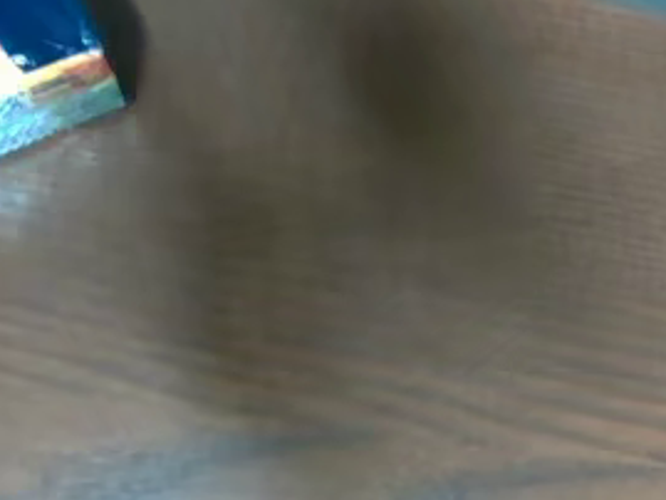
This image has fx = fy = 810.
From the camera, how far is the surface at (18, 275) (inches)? Around 10.8 in
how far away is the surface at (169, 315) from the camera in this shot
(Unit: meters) Around 0.276 m
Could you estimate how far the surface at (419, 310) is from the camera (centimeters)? Around 28.1 cm
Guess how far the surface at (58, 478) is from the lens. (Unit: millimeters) Around 263 mm
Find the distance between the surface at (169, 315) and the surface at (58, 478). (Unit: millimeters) Around 63 mm
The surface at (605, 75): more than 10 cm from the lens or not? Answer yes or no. Yes
